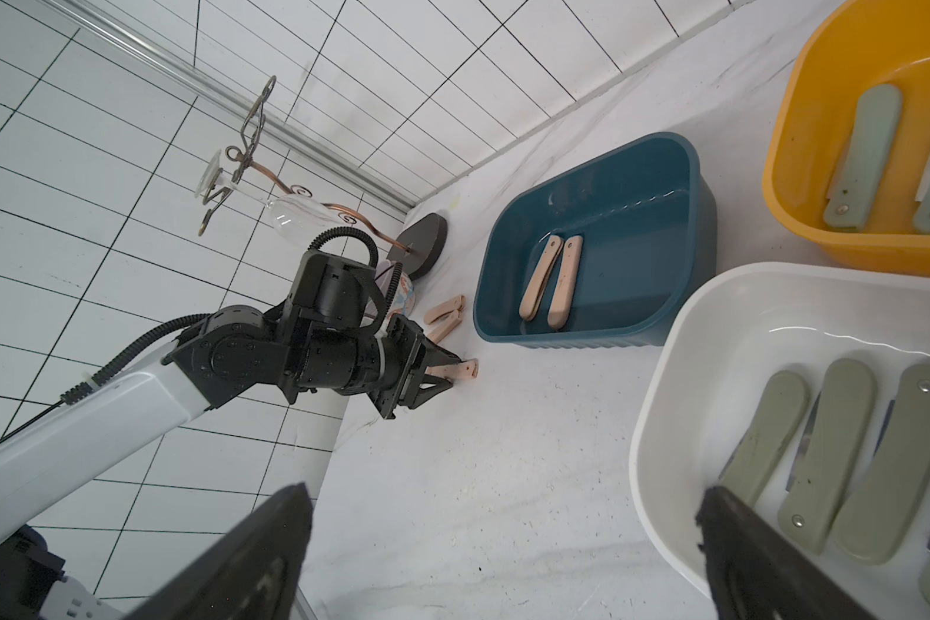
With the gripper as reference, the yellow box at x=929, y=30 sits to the right.
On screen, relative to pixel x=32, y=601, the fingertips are higher.
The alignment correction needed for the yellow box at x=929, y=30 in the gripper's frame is 10.1 inches right and 4.3 inches up.
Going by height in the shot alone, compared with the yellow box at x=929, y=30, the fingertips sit lower.
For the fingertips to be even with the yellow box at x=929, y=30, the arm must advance 8.5 inches.
